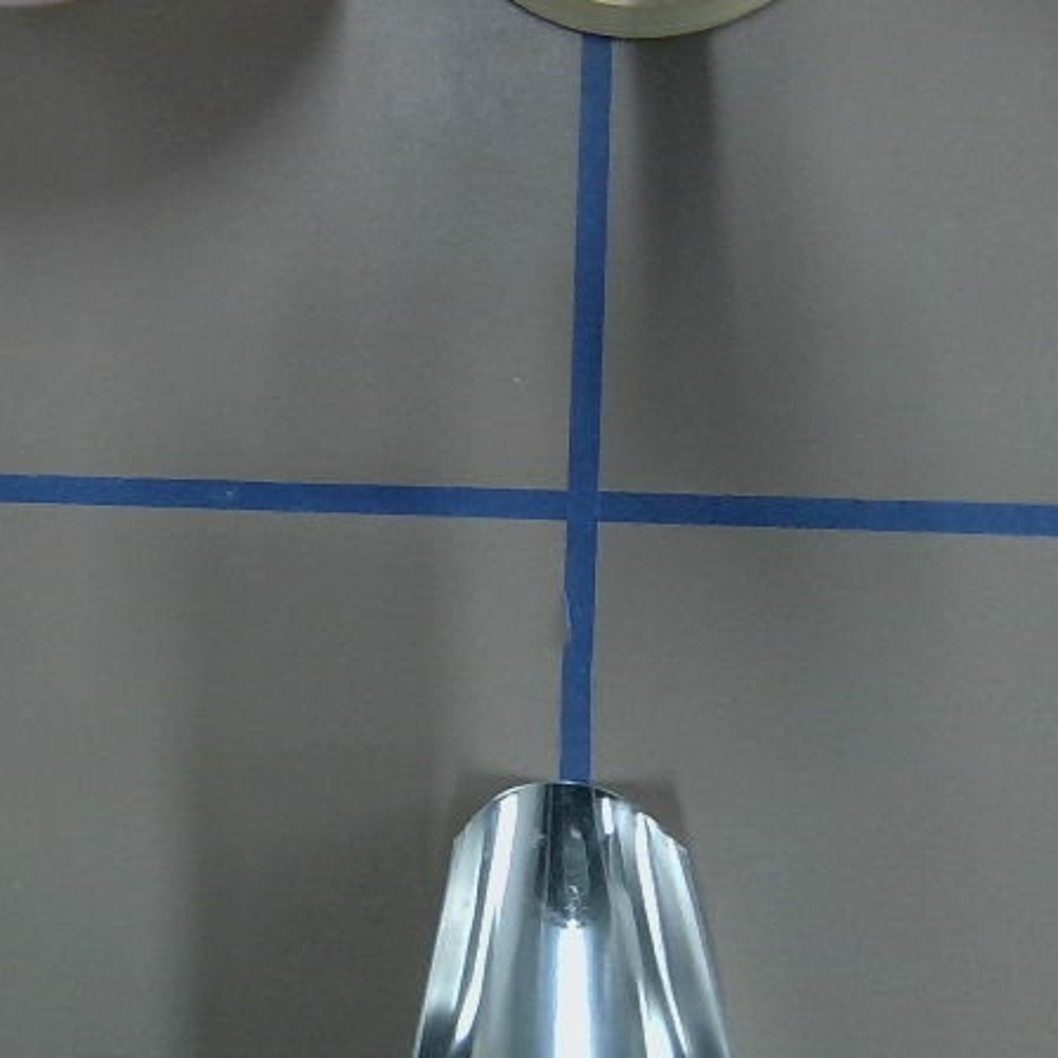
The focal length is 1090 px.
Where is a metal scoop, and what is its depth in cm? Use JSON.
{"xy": [570, 941], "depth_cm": 33.6}
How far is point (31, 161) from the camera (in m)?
0.393
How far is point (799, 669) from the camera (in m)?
0.352
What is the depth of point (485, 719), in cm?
36.3
